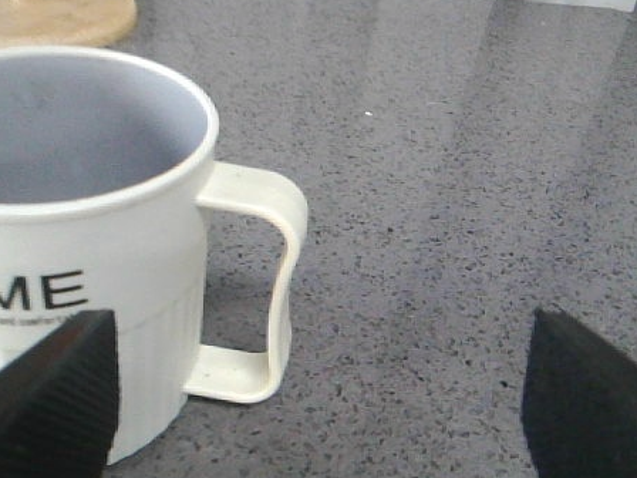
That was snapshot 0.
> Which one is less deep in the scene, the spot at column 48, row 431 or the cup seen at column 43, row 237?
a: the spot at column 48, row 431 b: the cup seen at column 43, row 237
a
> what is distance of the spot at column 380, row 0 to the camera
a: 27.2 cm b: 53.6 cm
b
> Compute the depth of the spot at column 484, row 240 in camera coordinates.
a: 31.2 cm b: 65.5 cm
a
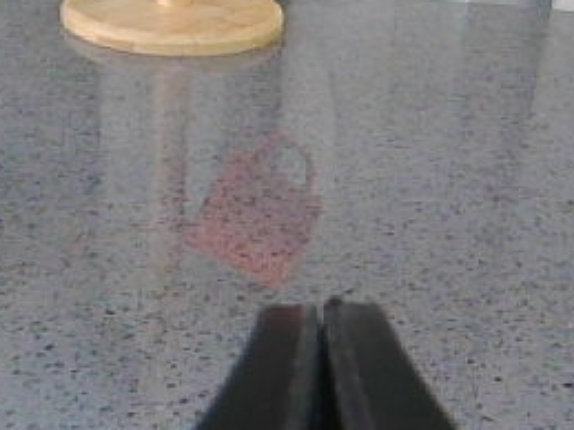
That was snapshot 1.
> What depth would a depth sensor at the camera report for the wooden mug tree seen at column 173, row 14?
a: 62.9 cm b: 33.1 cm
a
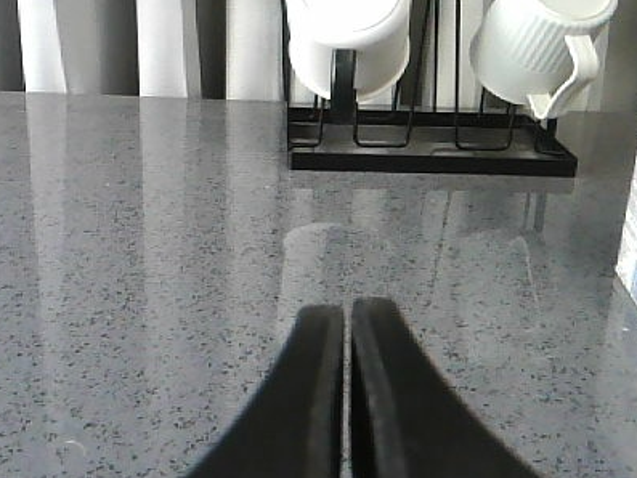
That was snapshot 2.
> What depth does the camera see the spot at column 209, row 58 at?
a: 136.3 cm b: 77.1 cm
b
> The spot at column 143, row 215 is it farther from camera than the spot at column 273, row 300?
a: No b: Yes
b
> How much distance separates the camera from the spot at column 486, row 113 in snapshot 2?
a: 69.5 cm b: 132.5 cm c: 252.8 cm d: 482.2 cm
a
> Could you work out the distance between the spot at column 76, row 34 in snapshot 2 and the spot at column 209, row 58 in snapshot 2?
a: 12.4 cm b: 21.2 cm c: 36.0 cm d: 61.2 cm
a
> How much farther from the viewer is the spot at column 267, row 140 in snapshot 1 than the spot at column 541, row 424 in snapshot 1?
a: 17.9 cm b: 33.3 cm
a
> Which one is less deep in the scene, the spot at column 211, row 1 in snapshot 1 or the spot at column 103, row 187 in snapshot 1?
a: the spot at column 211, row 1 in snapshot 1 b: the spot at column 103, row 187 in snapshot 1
b
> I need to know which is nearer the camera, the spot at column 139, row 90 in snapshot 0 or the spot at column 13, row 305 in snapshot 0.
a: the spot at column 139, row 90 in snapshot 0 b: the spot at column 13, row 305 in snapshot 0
b
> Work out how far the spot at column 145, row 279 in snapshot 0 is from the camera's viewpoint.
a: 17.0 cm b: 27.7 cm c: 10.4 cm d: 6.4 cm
a
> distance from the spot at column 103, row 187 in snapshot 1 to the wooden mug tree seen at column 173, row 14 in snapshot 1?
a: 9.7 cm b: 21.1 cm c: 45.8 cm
b
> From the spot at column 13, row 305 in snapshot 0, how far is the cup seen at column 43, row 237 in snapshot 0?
2.1 cm
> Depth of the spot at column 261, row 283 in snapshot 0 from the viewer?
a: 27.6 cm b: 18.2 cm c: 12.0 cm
a
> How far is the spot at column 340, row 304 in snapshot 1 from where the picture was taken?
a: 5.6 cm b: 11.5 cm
b
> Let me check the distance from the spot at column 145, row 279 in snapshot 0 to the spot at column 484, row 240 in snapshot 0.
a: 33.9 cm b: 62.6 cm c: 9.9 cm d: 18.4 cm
d
